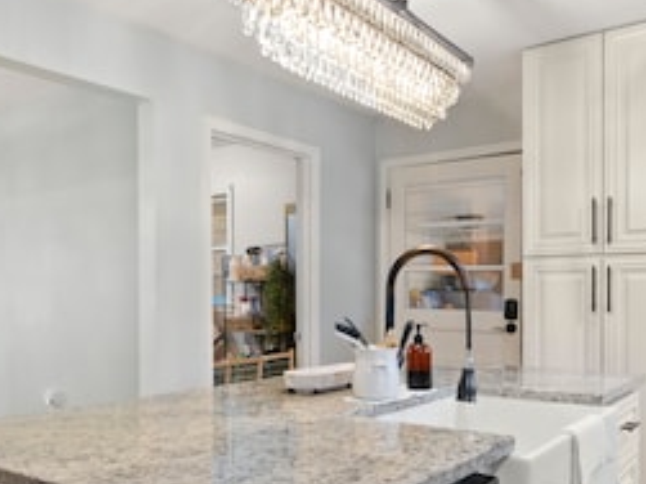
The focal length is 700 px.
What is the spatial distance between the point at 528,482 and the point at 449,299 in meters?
3.29

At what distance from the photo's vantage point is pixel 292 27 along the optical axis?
1.80 metres

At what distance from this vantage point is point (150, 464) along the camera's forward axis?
3.68 feet

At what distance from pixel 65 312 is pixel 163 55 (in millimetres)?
1730

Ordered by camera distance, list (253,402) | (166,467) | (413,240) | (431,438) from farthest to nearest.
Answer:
(413,240) → (253,402) → (431,438) → (166,467)

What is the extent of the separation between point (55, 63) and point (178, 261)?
1032 mm

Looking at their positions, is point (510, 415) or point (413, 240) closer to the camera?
point (510, 415)

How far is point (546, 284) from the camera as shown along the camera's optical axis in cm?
357

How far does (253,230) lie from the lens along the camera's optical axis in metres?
5.75

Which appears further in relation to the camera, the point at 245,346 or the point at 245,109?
the point at 245,346

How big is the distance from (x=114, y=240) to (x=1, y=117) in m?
1.46

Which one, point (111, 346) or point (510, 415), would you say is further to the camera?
point (111, 346)

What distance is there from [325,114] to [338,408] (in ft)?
9.84

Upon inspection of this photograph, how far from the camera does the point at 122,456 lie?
46.1 inches

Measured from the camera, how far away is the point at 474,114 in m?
4.59

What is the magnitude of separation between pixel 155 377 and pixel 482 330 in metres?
2.16

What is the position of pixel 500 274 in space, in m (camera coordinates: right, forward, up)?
(1.06, 4.44, -0.22)

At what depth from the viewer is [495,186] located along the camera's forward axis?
14.8 ft

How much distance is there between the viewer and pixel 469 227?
4.56 meters

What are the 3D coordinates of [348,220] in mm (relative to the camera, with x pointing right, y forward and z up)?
(140, 4686, 127)

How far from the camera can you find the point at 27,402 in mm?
4297

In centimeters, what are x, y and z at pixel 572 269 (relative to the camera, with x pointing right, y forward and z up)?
(117, 352, -15)

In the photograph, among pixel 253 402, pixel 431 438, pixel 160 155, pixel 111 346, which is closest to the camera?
pixel 431 438
